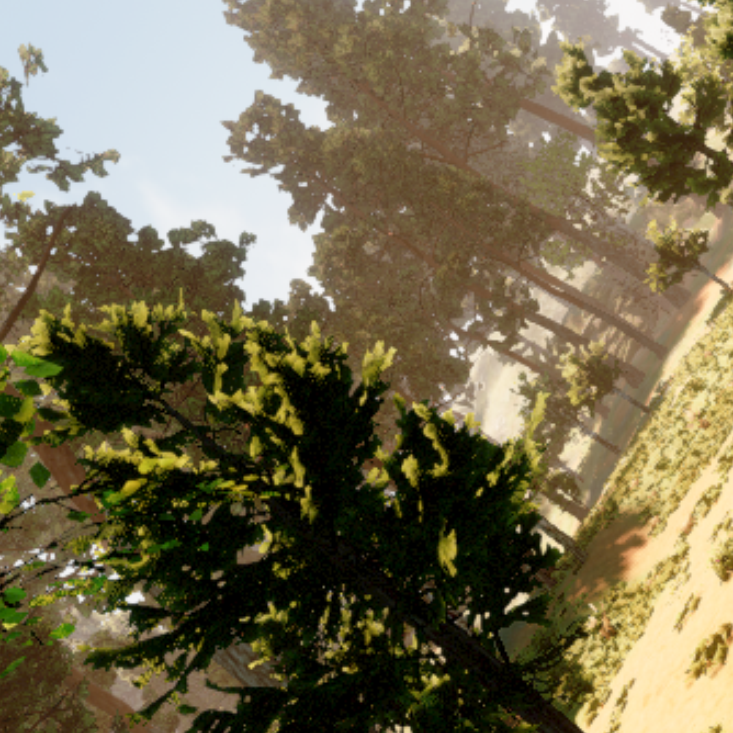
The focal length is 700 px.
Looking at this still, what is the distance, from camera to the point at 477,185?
44.7 metres

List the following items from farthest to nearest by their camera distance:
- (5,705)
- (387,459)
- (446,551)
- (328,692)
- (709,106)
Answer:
(5,705) → (709,106) → (328,692) → (387,459) → (446,551)

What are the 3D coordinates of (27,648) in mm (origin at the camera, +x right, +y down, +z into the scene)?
(-13039, 10831, 32189)

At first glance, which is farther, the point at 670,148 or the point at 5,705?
the point at 5,705

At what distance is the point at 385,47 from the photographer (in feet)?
175

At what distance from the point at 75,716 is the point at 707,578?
2687 cm

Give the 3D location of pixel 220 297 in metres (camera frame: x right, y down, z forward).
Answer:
(-7.05, -3.67, 36.55)

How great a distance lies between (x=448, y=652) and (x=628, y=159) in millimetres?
24184

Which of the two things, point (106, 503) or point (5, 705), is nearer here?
point (106, 503)

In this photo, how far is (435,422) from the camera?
21.4ft

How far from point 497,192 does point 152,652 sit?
45.3 metres

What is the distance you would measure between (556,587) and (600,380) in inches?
641

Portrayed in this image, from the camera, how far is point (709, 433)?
19.6 meters

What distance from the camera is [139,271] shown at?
3701 cm

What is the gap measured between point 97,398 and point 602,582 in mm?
14995

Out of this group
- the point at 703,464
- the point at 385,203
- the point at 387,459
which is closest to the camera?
the point at 387,459

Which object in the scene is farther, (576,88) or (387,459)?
(576,88)

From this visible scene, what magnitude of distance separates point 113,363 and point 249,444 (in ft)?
5.80

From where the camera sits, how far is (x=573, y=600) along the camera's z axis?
19.5 metres

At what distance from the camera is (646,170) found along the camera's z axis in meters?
26.4

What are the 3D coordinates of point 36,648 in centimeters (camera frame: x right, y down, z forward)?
(-1296, 1106, 3280)

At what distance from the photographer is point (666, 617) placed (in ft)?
45.1

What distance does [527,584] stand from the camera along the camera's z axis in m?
7.81
